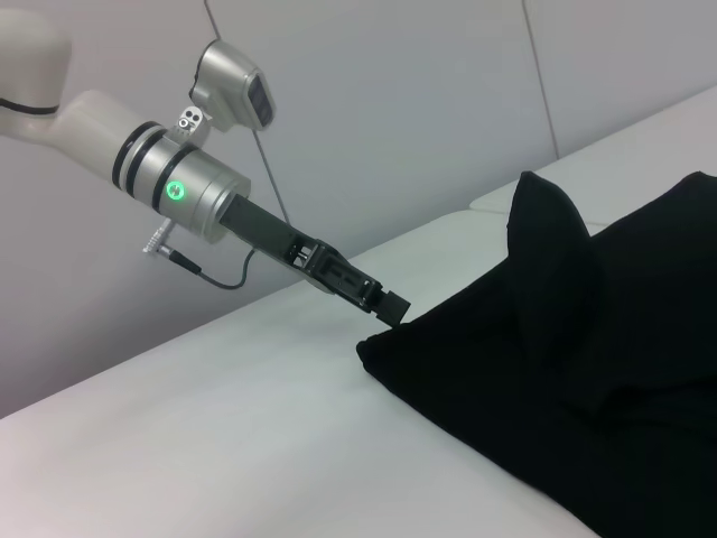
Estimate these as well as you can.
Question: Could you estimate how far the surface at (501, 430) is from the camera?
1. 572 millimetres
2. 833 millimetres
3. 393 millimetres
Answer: 3

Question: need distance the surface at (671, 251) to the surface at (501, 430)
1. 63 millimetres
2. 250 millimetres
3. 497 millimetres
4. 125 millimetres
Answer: 2

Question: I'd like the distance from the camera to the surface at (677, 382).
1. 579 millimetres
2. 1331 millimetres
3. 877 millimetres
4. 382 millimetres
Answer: 4

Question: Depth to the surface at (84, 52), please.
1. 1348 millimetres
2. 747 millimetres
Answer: 2

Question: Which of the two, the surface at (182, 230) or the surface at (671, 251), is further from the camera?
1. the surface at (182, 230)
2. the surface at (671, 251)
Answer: 1

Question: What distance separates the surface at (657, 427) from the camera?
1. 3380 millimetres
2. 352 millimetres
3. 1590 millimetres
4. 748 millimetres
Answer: 2

